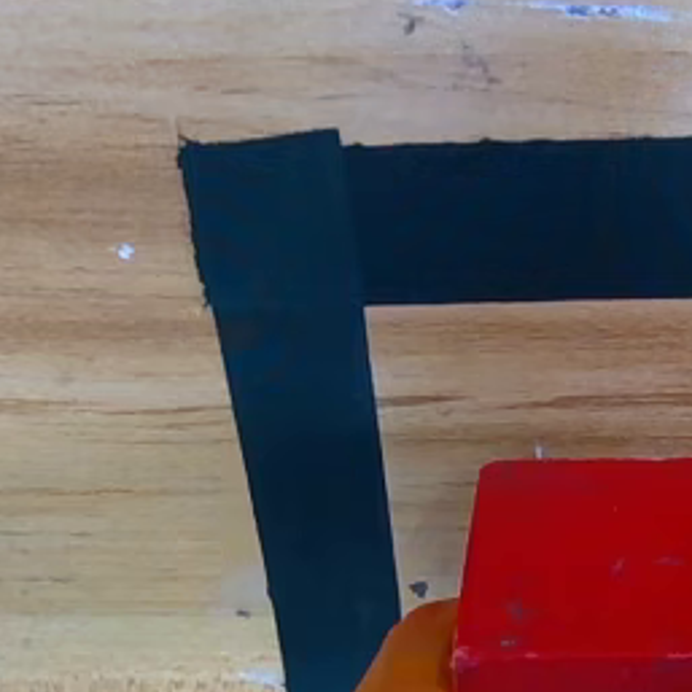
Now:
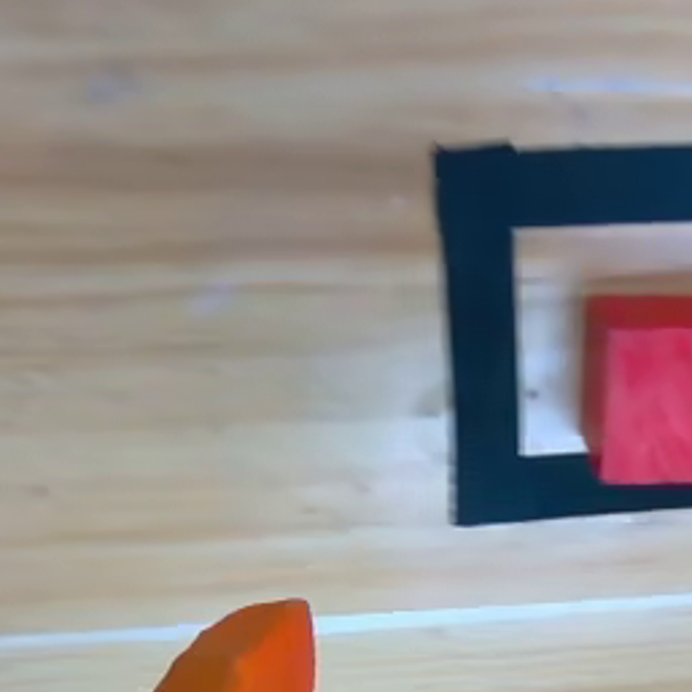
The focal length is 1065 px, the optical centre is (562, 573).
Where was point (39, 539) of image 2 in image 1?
out of view
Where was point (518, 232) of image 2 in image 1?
[371, 312]
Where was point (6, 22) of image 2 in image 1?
out of view
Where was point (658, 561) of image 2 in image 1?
out of view
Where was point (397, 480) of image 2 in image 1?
out of view
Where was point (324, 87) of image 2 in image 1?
out of view
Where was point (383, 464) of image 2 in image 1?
[170, 684]
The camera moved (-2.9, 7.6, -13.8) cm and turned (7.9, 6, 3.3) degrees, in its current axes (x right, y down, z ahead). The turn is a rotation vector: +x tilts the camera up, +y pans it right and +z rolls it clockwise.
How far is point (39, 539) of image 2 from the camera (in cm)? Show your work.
Same point in image 1: out of view, so can't triangulate
Depth by eye: about 29.6 cm
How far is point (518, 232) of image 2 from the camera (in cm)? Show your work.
Same point in image 1: (371, 312)
Lens distortion: small
Without the rotation = (371, 312) rotated by (-7.9, -6, -3.3) degrees = (248, 474)
Parallax in x = 248 - 518 = -270 px
Pixels from centre = 248 - 562 = -314 px
Depth = (focal length * move right - pixels from centre * move ahead) / parallax = (1065 * (-2.9) - (-314) * (-13.8)) / (-270) = (-3088.5 - 4333.2) / (-270) = -7421.7 / (-270) = 27.5 cm
